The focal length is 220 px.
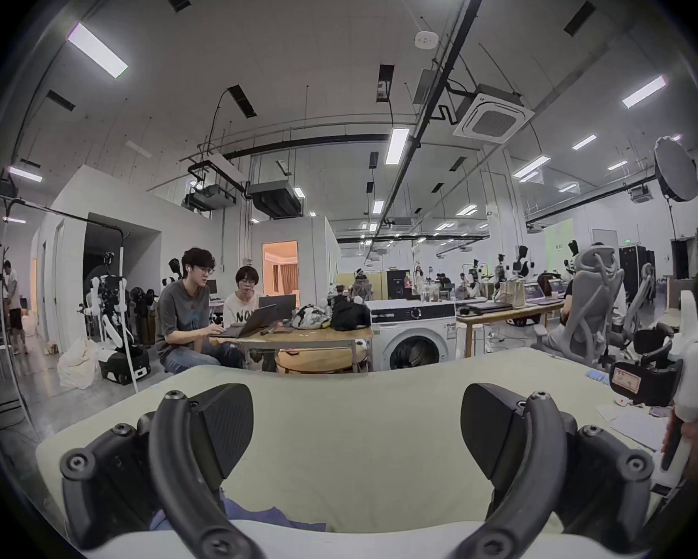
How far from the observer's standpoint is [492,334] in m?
3.01

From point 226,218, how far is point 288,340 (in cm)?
586.7

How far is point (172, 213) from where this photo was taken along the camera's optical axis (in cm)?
388.1

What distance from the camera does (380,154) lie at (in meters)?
6.41

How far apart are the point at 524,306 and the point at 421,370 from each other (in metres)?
1.09

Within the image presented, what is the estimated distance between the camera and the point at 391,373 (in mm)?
1002

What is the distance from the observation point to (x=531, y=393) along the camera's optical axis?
546 mm

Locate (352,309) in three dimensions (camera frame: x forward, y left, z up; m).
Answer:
(1.324, -0.022, -0.179)

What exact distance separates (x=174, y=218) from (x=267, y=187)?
7.830 ft

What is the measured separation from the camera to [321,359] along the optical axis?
5.311 ft

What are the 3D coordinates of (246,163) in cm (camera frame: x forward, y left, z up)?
(524.3, 291.4, 328.9)

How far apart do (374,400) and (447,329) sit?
83.1 centimetres

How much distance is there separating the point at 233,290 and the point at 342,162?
5295 millimetres

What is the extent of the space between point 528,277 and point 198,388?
4.85 m

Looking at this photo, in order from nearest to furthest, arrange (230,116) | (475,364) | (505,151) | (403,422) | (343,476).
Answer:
(343,476)
(403,422)
(475,364)
(230,116)
(505,151)

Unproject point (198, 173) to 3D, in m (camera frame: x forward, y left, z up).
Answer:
(4.140, 3.668, 2.589)

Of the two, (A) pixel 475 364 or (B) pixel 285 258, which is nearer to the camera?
(A) pixel 475 364

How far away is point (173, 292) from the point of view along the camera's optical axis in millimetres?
1187

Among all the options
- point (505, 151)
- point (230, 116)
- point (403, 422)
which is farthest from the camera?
point (505, 151)

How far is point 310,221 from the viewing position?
6355 millimetres

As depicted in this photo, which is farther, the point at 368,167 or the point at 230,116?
the point at 368,167

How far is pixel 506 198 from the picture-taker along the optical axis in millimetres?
5314

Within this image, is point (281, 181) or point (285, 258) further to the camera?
point (285, 258)
